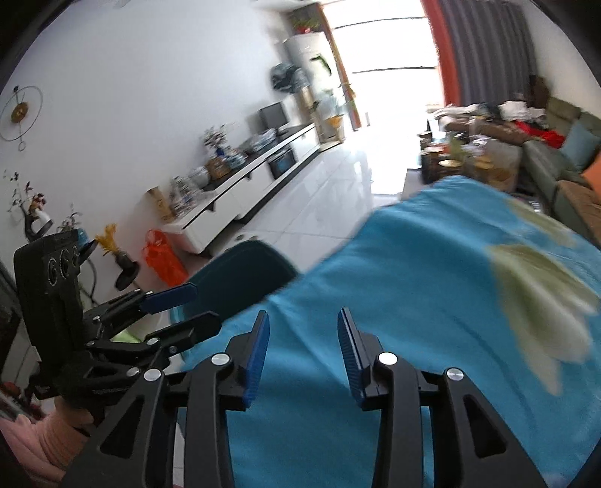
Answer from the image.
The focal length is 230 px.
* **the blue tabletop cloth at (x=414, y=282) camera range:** 17 cm.
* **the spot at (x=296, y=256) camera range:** 132 cm.
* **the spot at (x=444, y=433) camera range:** 5 cm.
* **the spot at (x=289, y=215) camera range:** 167 cm.
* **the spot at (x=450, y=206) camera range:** 21 cm.
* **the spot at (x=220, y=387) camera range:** 6 cm.
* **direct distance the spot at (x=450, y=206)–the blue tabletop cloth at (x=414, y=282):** 12 cm.
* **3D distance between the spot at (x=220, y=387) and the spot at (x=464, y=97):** 332 cm.
